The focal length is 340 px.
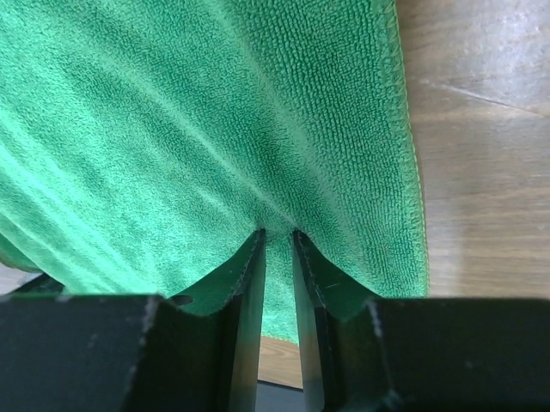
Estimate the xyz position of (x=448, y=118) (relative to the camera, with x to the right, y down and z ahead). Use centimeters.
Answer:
(5.1, -2.3, 9.9)

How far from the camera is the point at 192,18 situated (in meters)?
0.10

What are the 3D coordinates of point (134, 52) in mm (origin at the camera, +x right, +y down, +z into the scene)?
(-49, -49, 115)

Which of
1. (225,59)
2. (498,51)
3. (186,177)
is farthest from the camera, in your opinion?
(186,177)

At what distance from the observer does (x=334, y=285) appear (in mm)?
87

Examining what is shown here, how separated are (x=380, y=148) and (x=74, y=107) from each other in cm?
12.5

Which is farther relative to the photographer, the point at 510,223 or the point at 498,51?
the point at 510,223

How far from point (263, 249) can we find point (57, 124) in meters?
0.11

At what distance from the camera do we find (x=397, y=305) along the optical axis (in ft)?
0.11

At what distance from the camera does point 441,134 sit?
0.10 m

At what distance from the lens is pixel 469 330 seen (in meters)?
0.03

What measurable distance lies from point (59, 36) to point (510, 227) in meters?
0.18

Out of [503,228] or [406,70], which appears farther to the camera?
[503,228]

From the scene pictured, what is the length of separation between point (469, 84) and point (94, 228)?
197 millimetres

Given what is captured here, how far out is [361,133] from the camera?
108mm

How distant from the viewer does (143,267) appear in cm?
20.7

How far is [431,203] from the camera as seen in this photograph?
120mm

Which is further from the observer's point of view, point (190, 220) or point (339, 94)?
point (190, 220)

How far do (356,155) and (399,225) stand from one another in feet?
0.11

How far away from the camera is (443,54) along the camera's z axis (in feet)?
0.29

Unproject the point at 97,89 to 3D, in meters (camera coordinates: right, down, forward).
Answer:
(-0.071, -0.042, 0.131)

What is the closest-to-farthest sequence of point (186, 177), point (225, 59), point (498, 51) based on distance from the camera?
point (498, 51) → point (225, 59) → point (186, 177)

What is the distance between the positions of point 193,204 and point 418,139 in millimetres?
100
